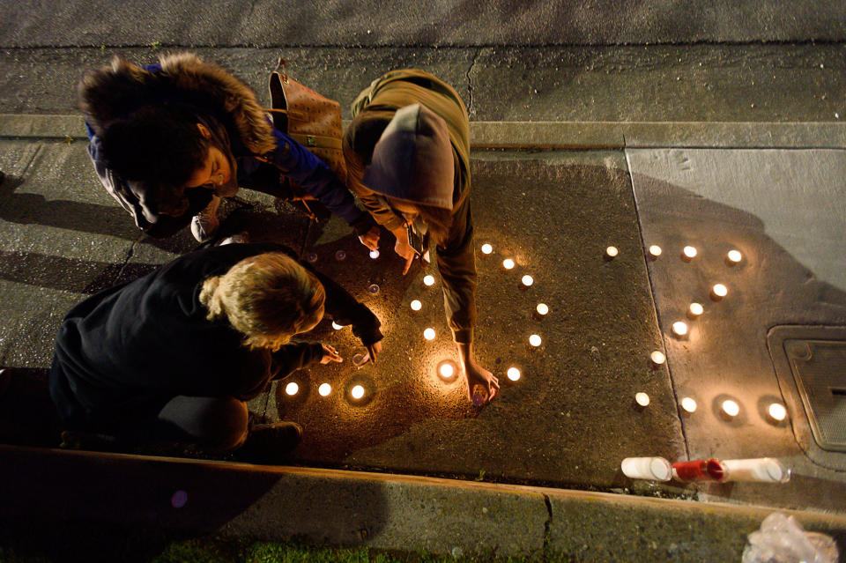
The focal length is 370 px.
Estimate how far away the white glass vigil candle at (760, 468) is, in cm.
187.7
